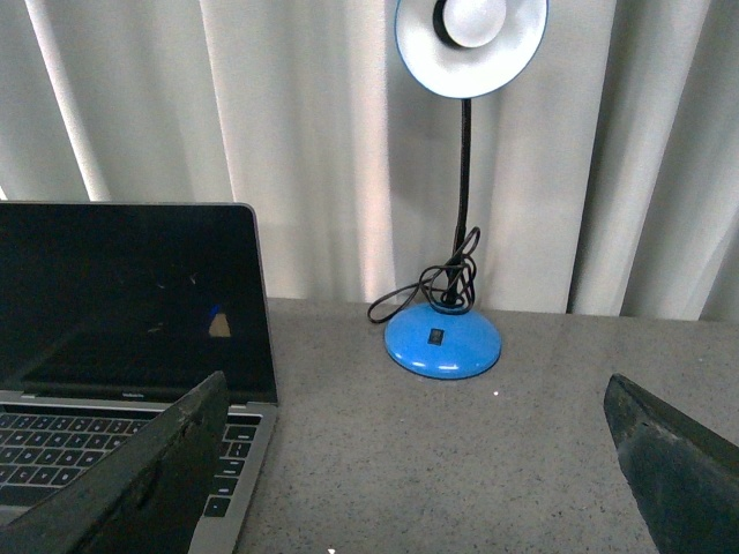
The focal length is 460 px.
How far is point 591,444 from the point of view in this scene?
42.6 cm

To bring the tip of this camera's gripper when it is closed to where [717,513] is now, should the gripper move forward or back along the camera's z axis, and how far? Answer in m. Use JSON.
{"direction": "back", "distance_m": 0.030}

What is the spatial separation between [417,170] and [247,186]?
8.20 inches

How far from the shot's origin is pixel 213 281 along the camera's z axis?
0.40m

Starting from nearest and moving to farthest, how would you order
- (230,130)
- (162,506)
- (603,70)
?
(162,506), (603,70), (230,130)

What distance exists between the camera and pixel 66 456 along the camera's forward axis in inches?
16.09

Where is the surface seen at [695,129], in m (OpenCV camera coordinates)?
(0.362, -0.170, 0.505)

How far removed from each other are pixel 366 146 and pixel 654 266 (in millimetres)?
402

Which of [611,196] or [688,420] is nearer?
[688,420]

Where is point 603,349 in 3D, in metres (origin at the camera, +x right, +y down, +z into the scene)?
(0.281, 0.080, 0.551)

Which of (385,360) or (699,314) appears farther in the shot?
(699,314)

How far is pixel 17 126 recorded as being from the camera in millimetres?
560

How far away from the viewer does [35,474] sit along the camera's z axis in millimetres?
392

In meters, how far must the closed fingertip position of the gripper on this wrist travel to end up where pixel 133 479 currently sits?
0.06

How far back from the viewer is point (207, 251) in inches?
15.01

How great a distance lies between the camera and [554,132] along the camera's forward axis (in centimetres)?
49.8

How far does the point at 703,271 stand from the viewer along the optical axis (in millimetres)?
562

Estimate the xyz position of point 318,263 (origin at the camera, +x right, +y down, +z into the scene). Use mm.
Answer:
(-73, -27, 648)

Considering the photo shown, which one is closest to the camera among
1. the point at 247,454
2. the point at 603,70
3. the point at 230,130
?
the point at 247,454

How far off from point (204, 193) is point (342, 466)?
41.5cm

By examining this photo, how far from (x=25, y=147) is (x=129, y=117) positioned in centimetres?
14.1

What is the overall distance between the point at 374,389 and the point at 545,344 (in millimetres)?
224

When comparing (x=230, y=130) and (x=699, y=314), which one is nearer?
(x=230, y=130)

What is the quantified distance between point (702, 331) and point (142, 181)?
75.6 centimetres

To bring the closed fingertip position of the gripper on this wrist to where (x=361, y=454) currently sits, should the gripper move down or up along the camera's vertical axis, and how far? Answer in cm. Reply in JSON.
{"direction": "down", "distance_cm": 13.4}

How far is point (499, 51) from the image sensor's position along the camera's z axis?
0.37 metres

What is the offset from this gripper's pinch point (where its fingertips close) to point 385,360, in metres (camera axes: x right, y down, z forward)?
(0.009, 0.068, 0.433)
